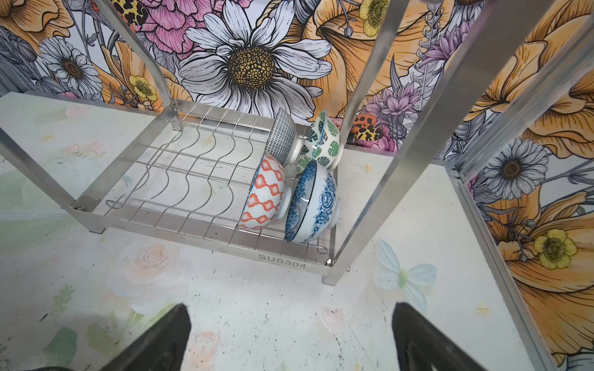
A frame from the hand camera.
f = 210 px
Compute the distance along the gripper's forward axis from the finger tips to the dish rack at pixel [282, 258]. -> Roughly 15.2 cm.
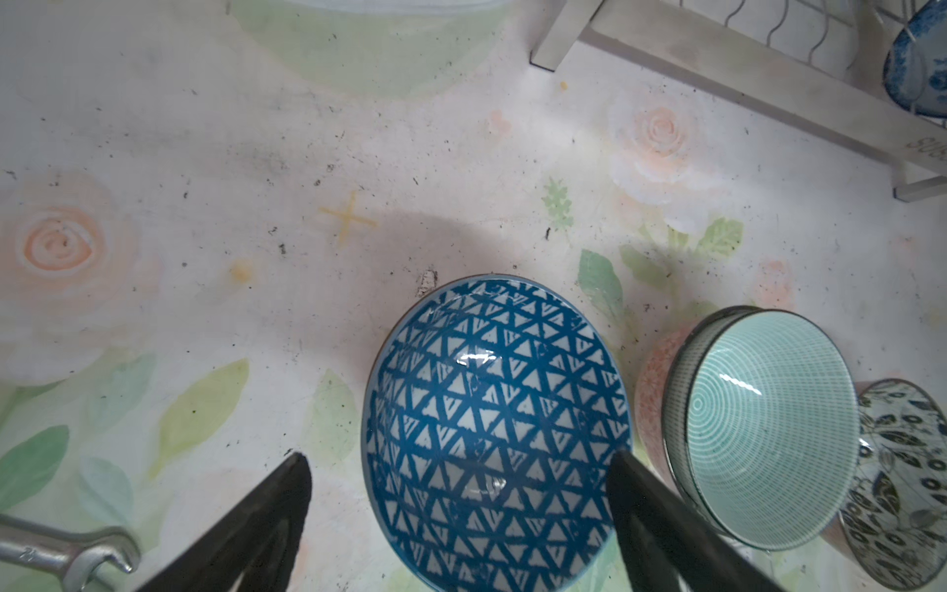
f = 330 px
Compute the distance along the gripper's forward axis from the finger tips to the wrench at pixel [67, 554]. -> Roughly 2.6 cm.
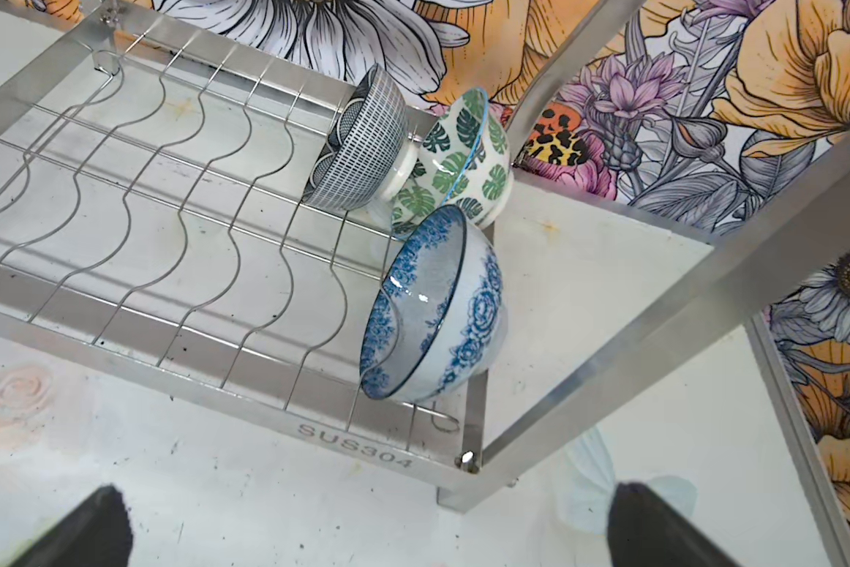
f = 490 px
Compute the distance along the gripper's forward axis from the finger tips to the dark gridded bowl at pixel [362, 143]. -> Roughly 25.9 cm.
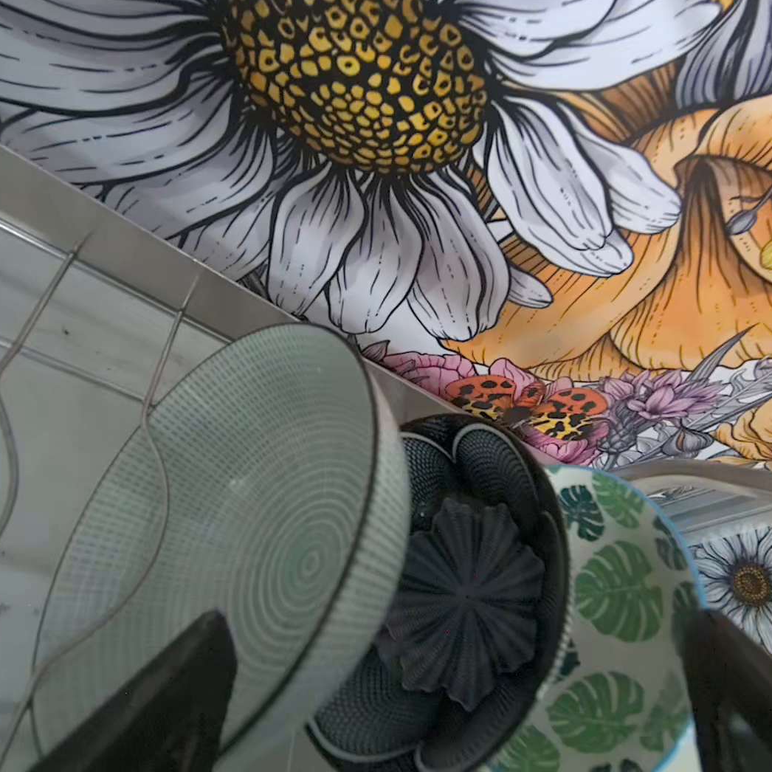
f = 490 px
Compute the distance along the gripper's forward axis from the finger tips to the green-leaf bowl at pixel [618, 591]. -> Roughly 10.6 cm.
